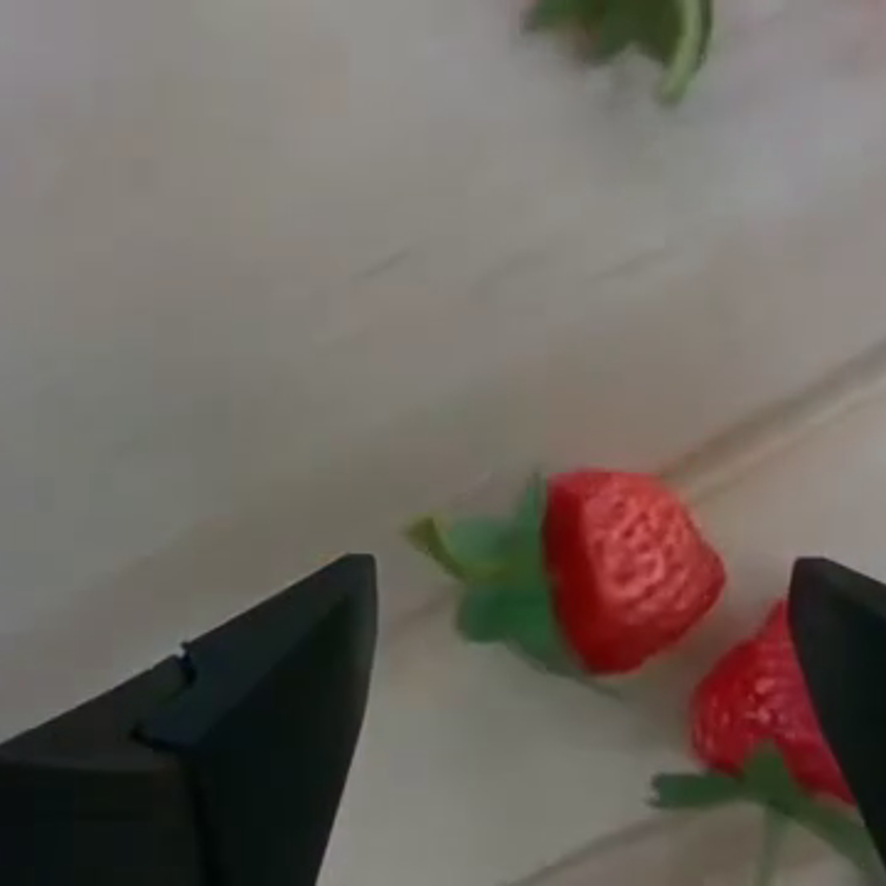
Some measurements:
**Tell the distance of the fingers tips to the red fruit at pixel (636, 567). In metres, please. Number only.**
0.009

